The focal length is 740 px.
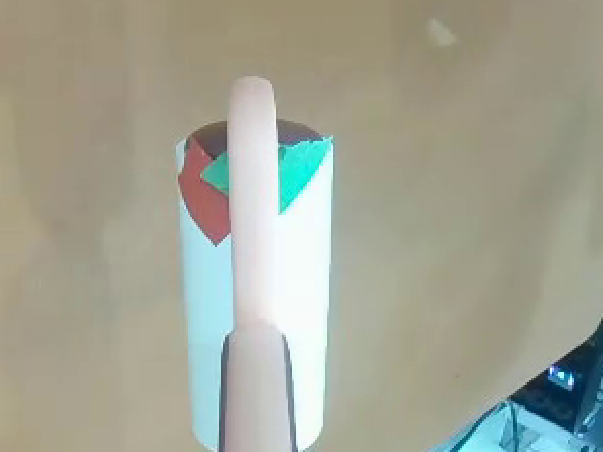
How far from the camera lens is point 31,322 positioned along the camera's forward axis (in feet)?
1.002

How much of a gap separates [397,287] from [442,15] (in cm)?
19.5

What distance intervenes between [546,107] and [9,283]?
0.522 metres

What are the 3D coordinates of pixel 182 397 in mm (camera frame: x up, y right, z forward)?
(-93, -64, 392)

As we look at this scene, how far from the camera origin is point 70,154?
30.0 cm

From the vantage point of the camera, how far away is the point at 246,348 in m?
0.170

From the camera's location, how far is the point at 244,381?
0.163 meters

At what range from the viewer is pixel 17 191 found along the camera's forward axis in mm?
285

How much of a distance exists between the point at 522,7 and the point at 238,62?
31.2cm

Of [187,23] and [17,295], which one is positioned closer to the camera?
[17,295]

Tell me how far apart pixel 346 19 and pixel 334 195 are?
10.5 centimetres

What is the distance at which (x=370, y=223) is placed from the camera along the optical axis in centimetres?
48.5

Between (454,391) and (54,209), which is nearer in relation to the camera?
(54,209)

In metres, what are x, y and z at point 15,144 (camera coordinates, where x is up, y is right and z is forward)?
(0.034, -0.112, 0.278)

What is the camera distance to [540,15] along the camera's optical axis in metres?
0.599

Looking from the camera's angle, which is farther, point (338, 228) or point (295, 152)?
point (338, 228)

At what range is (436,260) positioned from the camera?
0.568 meters

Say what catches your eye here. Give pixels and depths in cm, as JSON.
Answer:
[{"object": "lint roller", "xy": [258, 266], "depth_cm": 17.6}, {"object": "tiny light scrap", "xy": [440, 33], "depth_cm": 48.4}]
